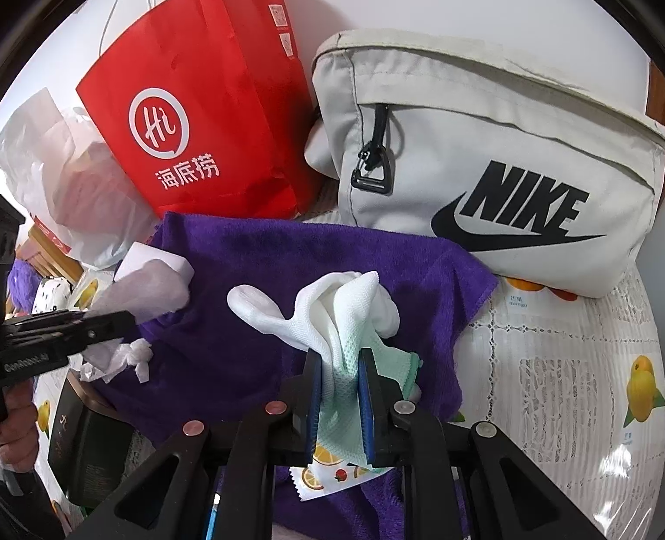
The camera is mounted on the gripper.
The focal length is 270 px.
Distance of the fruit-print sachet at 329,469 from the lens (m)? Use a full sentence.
Looking through the camera, the fruit-print sachet at 329,469 is about 0.121 m away.

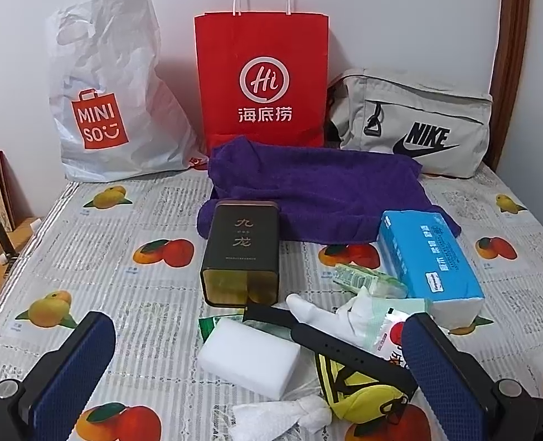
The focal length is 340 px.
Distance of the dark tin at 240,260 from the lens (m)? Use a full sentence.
Looking through the camera, the dark tin at 240,260 is about 0.347 m away.

